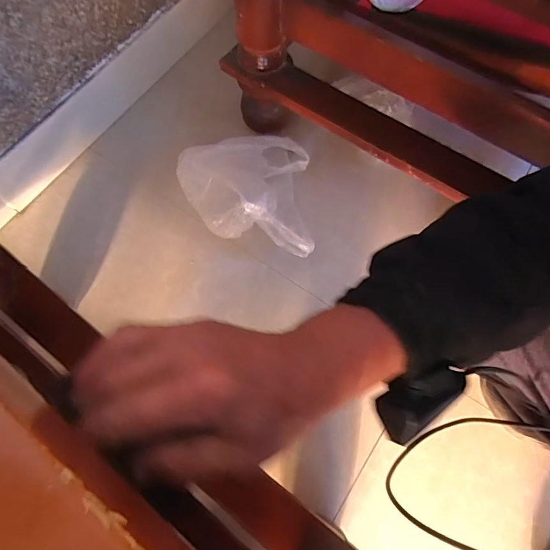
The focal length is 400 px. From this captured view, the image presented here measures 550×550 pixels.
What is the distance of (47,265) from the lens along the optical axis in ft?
2.325

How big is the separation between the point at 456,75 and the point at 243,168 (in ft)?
1.269

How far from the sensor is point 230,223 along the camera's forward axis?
691mm

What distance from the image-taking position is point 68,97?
0.738 m

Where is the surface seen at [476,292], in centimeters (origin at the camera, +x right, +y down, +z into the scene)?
(12.8, 1.1, 25.5)

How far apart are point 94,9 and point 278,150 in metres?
0.403

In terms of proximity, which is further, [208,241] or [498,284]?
[208,241]

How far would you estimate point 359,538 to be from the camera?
57.4 centimetres

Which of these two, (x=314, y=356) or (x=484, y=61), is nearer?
(x=314, y=356)

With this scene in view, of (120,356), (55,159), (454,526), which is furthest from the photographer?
(55,159)

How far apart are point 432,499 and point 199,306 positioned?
1.585 ft

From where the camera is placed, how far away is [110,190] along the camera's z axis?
2.598ft

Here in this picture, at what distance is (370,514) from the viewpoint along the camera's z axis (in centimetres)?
59.1

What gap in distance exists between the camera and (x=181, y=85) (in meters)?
0.882

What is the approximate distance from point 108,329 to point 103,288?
85mm

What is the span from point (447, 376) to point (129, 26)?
839 millimetres

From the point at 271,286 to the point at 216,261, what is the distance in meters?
0.114

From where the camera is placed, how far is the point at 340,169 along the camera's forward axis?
80.0cm

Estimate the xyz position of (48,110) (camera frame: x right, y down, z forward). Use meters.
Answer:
(-0.420, -0.304, 0.722)

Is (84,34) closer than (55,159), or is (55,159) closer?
(84,34)

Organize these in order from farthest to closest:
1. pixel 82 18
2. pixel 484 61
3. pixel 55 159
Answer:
pixel 55 159, pixel 82 18, pixel 484 61

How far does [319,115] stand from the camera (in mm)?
654

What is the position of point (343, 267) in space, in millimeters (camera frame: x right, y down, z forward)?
(128, -15, 746)
